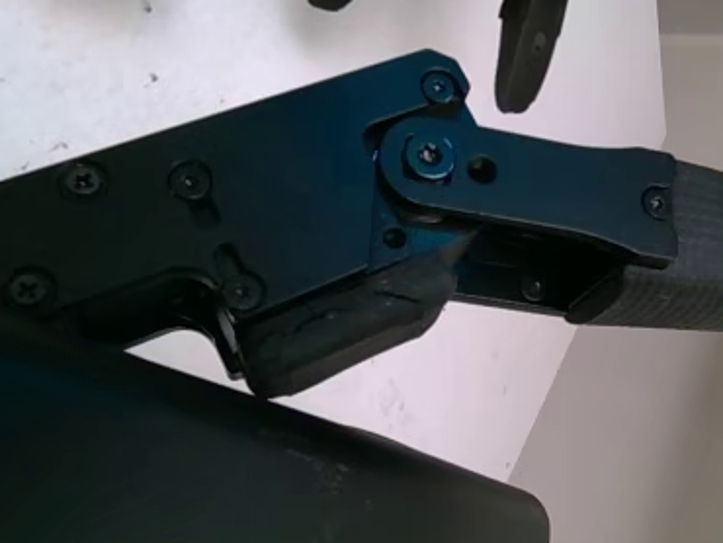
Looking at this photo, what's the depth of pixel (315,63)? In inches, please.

15.9in

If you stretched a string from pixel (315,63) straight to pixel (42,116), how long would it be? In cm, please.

15.3cm

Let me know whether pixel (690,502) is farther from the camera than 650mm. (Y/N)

Y

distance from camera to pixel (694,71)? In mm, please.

1528mm

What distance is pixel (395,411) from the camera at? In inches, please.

21.2in

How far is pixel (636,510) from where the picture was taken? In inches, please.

37.5in

